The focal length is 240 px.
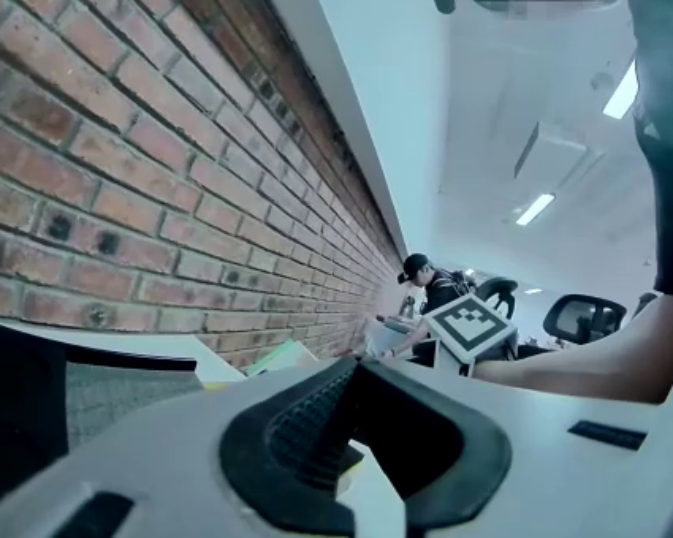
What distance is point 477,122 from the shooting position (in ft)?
7.169

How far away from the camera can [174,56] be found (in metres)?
0.257

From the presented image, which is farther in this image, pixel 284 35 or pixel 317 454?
pixel 284 35

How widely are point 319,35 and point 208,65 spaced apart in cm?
23.2

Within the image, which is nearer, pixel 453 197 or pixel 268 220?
pixel 268 220

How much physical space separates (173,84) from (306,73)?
1.227ft

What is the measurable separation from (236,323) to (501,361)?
23.93 inches

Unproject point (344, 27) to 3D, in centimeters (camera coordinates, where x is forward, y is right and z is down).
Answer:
(35.6, 0.7, -50.6)

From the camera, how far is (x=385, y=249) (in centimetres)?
189.7

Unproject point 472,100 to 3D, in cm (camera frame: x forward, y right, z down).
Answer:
(192.9, 144.2, -177.5)

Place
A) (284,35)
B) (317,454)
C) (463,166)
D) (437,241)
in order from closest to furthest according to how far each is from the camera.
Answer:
(317,454) → (284,35) → (463,166) → (437,241)

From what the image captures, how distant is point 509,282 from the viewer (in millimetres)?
620

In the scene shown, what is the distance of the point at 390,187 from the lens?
3.296 feet

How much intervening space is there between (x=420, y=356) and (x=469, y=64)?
263.5 centimetres

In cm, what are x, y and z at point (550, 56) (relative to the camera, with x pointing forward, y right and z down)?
(101.8, 170.0, -165.9)

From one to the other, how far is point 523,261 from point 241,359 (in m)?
5.145

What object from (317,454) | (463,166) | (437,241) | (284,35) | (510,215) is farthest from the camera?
(437,241)

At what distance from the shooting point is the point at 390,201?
1.125 m

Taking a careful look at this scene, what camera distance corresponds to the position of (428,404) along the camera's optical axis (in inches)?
2.86

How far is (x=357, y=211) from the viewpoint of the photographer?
113.2 centimetres

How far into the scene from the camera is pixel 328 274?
1.062 meters

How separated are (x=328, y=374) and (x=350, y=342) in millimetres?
1754

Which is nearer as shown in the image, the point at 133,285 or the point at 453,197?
the point at 133,285
